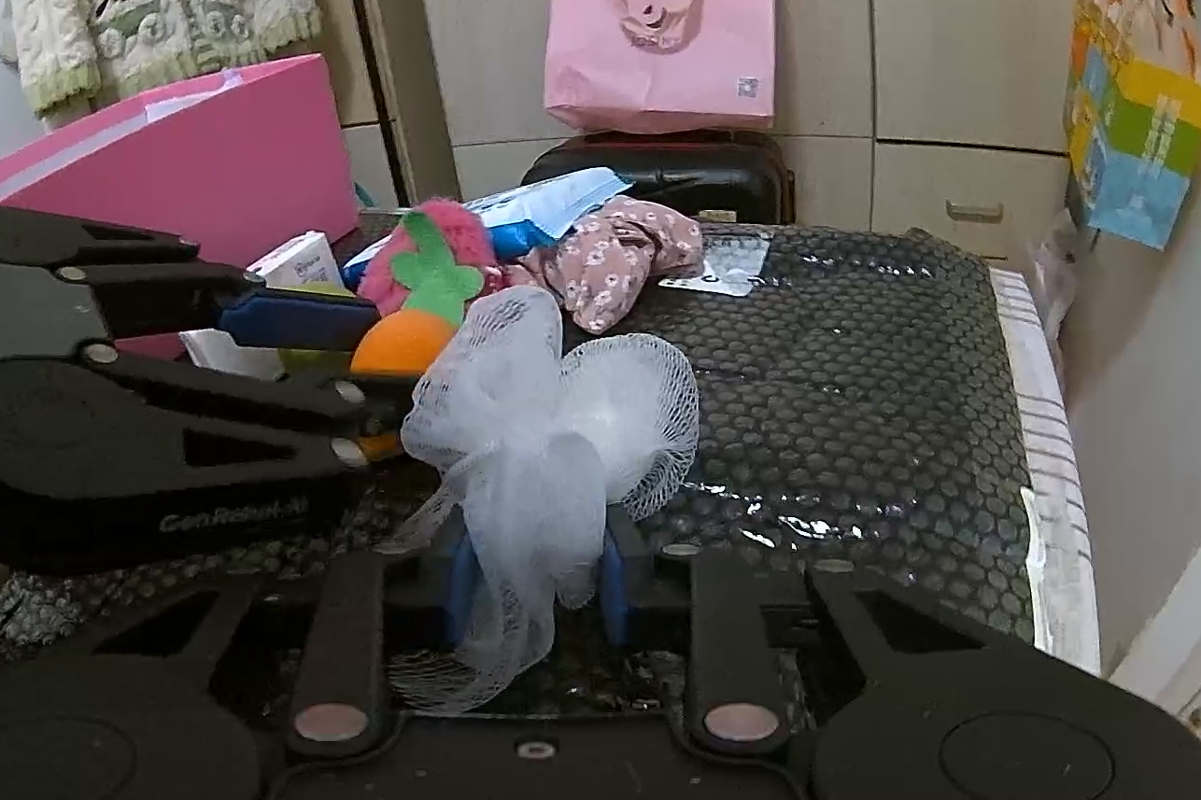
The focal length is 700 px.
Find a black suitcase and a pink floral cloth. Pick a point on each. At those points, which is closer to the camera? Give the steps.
Black suitcase: at (713, 175), depth: about 84.3 cm
Pink floral cloth: at (629, 242), depth: about 28.1 cm
Compare the depths: 28.1 < 84.3
Closer: pink floral cloth
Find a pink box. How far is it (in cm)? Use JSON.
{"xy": [235, 158], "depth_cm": 32.3}
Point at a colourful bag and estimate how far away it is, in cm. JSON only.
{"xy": [661, 35], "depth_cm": 84.6}
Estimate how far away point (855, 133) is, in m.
0.941
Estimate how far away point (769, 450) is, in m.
0.198
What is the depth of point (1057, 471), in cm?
17.5
